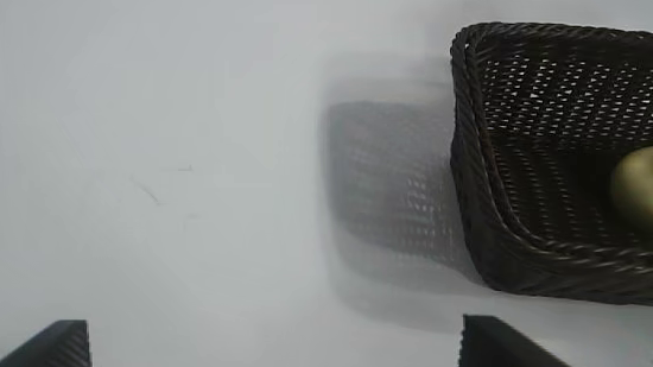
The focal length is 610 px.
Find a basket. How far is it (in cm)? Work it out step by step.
Pixel: (553, 97)
Endpoints: (552, 25), (552, 295)
Apparent span = 295 − 25 = 270 px
Real span ≈ 18.6 cm
Depth = focal length × real span / apparent span = 610 × 18.6 / 270 = 42.0 cm
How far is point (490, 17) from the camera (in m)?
0.611
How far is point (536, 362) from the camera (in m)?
0.103
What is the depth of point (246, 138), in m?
0.485
